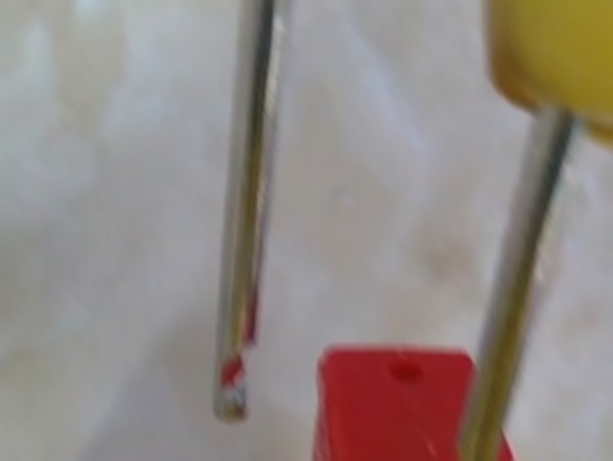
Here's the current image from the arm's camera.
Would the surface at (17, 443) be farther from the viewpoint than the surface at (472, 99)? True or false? False.
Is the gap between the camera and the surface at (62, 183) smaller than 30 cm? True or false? True.
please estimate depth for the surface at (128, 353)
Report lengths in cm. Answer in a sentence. I'd estimate 15.2 cm.
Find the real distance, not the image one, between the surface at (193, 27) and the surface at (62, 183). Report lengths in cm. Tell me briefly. Somewhere around 4.9 cm.
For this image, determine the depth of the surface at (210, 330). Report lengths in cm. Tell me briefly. 16.3 cm, roughly.
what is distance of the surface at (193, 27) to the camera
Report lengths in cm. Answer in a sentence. The surface at (193, 27) sits about 18.2 cm away.
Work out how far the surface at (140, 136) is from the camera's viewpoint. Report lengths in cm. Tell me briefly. Somewhere near 16.6 cm.
